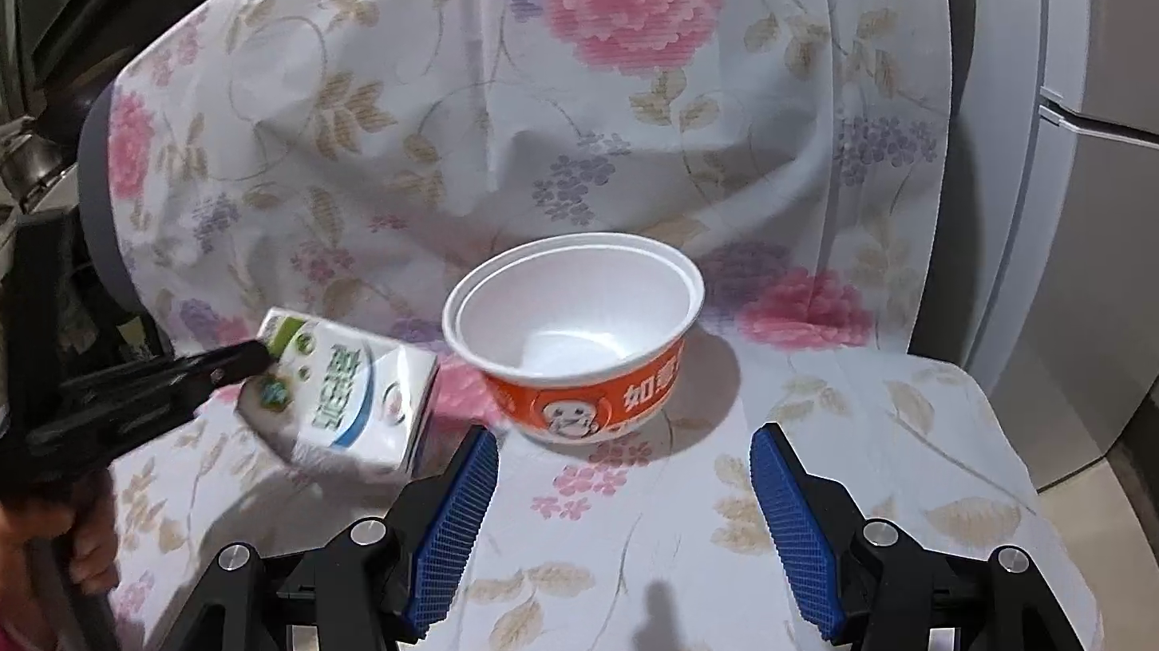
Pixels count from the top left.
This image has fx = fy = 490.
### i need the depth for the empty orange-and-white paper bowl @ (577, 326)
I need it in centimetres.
Around 33.7 centimetres

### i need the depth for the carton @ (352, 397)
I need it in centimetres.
Around 22.6 centimetres

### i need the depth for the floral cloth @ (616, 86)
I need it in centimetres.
Around 27.5 centimetres

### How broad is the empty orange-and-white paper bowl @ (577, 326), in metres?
Around 0.139 metres

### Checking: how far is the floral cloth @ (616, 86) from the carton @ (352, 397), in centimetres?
Around 23.2 centimetres

